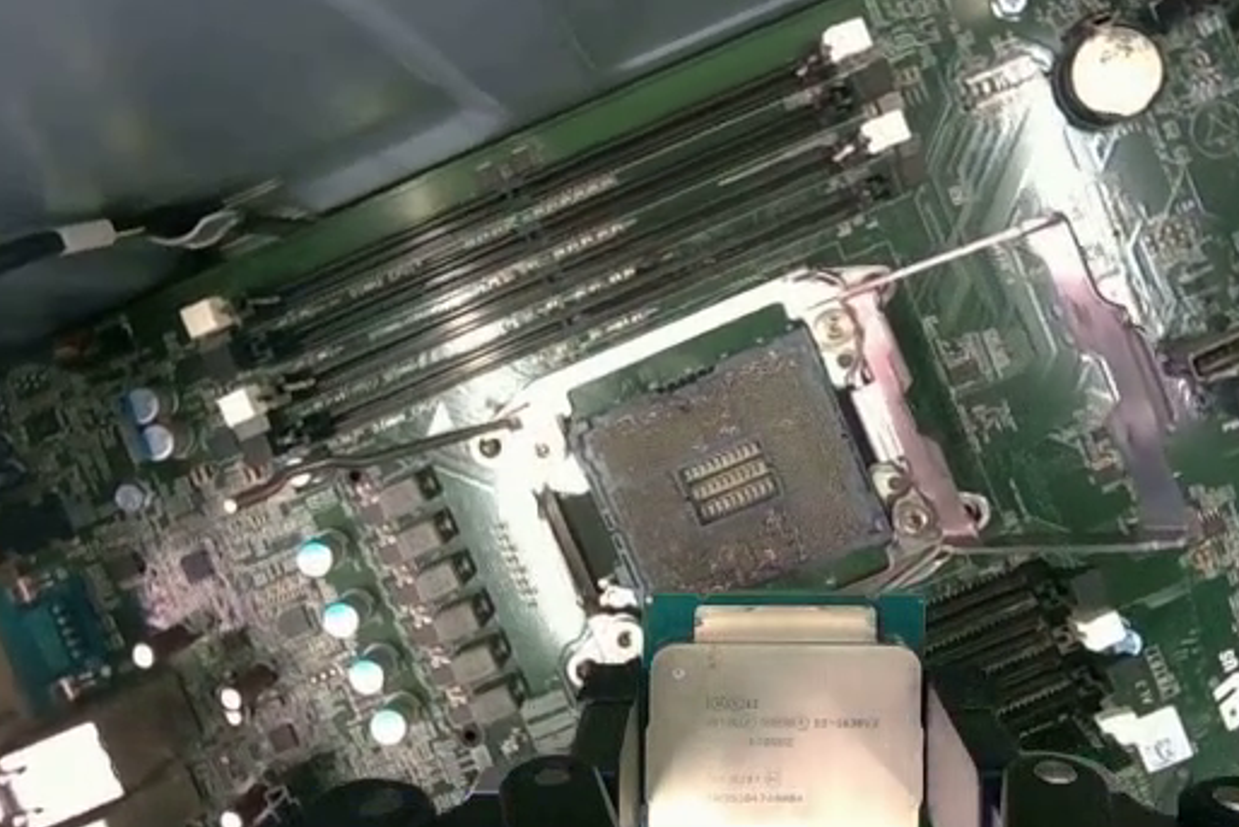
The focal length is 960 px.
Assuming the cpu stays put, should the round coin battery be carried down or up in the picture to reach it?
Down.
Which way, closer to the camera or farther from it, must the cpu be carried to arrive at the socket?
Farther.
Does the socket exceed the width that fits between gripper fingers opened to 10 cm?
Nope.
